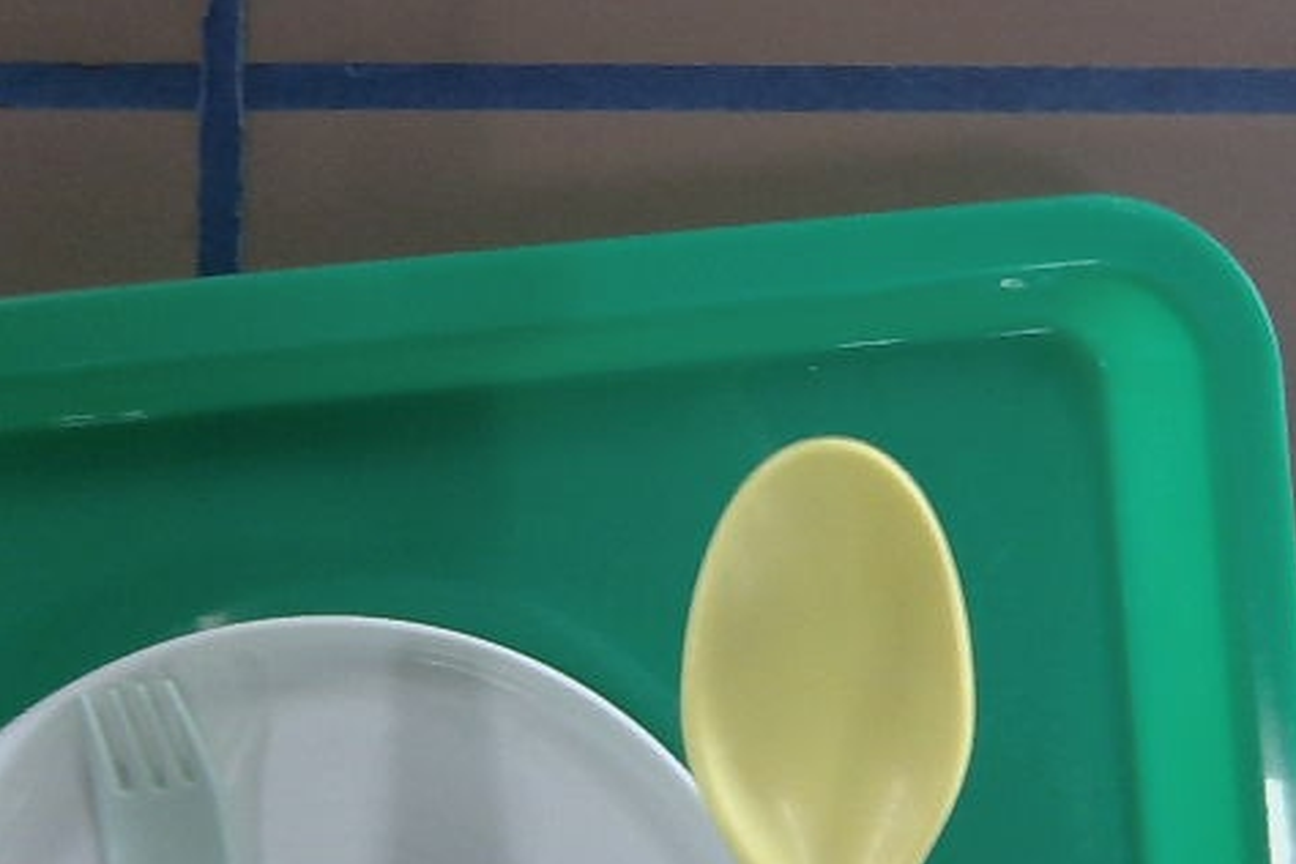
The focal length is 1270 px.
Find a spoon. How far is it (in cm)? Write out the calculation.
Location: (827, 643)
Endpoints: (684, 719), (972, 719)
Size in the image = 972 - 684 = 288 px
Real size ≈ 3.4 cm
Distance = focal length · real size / size in the image = 1270 · 3.4 / 288 = 15.0 cm
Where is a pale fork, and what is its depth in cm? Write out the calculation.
Location: (157, 807)
Endpoints: (104, 851), (225, 831)
Size in the image = √((225 - 104)² + (851 - 831)²) = 123 px
Real size ≈ 2.3 cm
Distance = focal length · real size / size in the image = 1270 · 2.3 / 123 = 23.7 cm
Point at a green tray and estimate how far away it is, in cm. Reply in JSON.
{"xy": [498, 447], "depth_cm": 26.1}
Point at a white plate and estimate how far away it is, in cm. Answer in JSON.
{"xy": [455, 829], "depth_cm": 25.4}
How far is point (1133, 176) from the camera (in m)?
0.270
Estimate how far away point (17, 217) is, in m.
0.258
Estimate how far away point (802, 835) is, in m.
0.144
